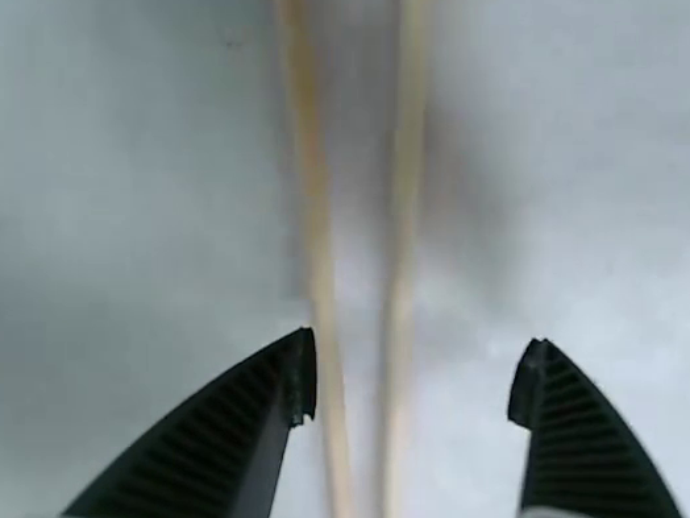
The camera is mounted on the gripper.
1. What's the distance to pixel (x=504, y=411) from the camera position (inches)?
approx. 6.1in
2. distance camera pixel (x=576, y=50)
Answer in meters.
approx. 0.128m
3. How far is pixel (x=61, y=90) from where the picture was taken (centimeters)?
approx. 13.5cm
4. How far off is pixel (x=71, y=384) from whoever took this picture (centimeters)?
approx. 15.7cm
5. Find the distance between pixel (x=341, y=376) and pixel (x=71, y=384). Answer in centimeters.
approx. 7.1cm
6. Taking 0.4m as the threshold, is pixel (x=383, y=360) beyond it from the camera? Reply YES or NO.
NO
